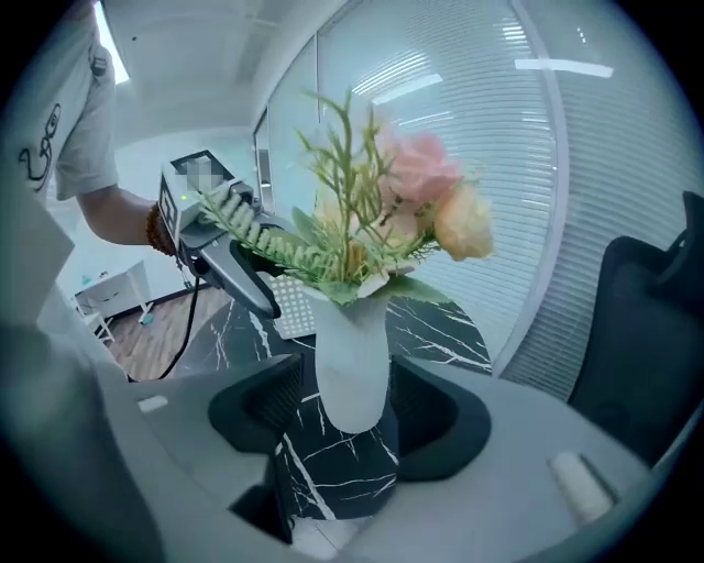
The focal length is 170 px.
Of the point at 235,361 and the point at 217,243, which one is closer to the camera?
the point at 217,243

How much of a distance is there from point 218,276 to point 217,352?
0.346 m

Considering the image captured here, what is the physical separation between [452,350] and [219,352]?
564mm

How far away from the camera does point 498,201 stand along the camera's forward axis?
366 millimetres

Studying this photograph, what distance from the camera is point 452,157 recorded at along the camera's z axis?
0.422m

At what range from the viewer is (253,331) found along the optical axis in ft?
1.353

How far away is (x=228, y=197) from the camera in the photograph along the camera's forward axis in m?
0.145

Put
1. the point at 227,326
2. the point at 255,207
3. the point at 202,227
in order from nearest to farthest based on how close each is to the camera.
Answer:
the point at 202,227 → the point at 255,207 → the point at 227,326

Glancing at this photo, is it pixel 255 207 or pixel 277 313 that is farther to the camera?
pixel 255 207

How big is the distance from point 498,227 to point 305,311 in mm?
591

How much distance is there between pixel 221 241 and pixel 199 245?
0.023 meters

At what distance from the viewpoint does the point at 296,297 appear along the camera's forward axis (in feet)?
1.144

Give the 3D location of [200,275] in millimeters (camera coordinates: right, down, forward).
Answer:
(-172, -2, 152)

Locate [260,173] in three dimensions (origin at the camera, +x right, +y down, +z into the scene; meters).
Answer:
(-1.521, -1.737, 2.315)

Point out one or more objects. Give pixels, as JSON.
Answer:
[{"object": "vase", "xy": [353, 370]}]

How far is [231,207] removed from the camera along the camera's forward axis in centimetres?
14.7

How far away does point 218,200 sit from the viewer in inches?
5.33

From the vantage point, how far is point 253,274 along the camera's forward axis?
0.489 feet
